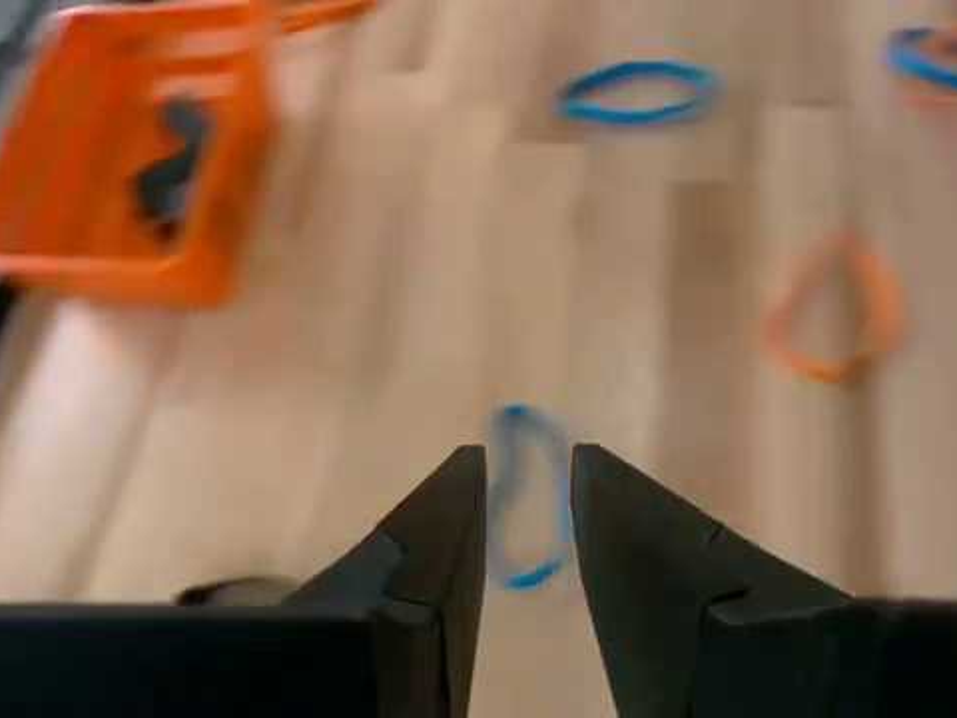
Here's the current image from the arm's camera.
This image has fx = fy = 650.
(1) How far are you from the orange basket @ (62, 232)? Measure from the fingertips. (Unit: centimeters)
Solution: about 31.5 cm
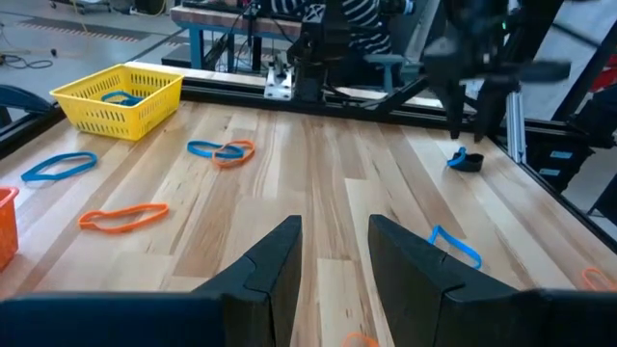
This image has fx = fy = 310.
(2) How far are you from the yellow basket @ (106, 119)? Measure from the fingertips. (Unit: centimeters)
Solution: about 41.5 cm
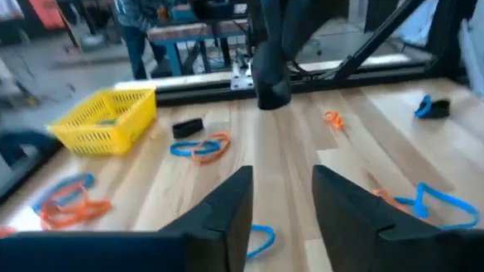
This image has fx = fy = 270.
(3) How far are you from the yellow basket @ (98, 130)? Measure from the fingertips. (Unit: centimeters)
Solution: about 37.0 cm
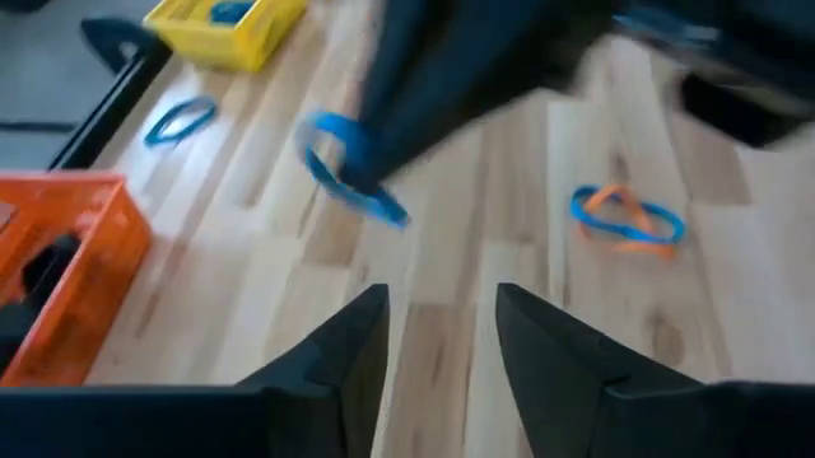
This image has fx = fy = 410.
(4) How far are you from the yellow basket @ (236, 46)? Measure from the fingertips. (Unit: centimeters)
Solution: about 38.9 cm
